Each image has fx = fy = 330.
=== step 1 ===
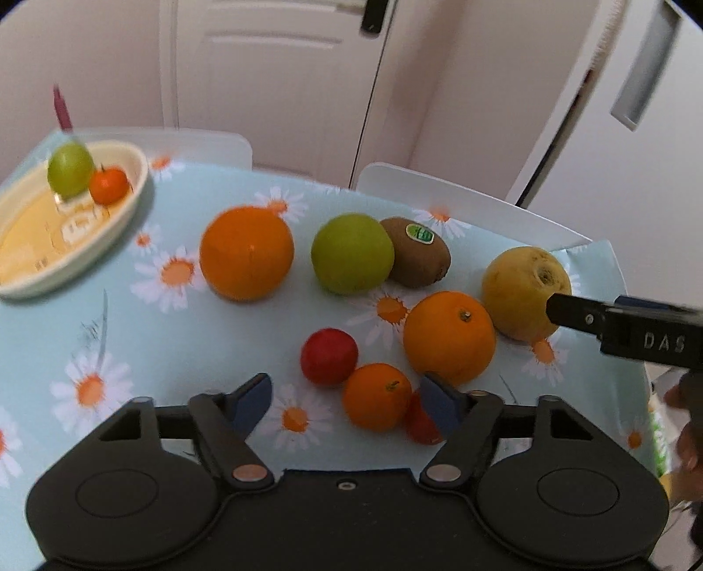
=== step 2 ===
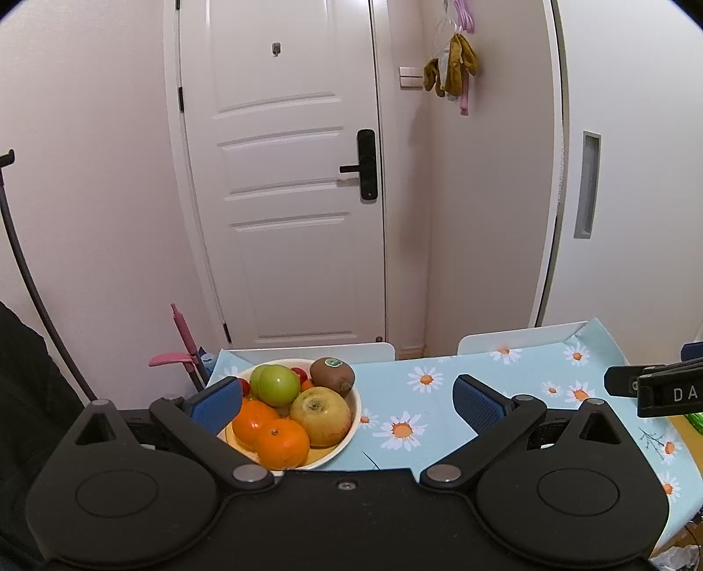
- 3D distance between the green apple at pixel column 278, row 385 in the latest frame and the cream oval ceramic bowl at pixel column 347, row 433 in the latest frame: 10.0 centimeters.
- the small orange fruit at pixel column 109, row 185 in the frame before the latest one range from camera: 21.9 centimeters.
